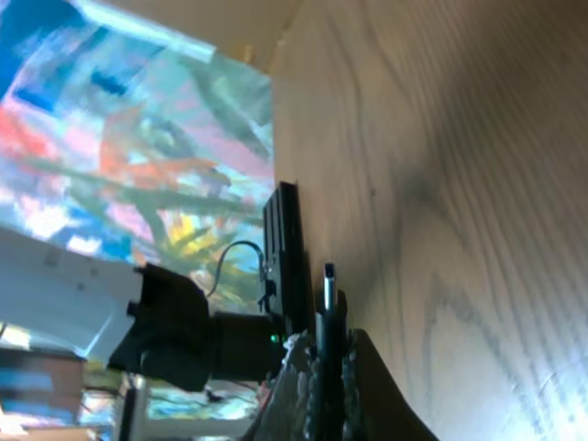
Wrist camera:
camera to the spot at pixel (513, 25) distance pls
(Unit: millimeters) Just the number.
233
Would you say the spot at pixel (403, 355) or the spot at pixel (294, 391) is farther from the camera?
spot at pixel (403, 355)
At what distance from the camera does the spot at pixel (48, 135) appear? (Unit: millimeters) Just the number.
900
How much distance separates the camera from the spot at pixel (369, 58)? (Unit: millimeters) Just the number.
398
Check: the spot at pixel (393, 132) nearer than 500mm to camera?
yep
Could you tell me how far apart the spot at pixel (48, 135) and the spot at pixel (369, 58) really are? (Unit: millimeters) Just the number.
791
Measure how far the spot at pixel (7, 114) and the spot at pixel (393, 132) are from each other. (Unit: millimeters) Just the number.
864
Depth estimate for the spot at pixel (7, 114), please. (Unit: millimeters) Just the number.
853
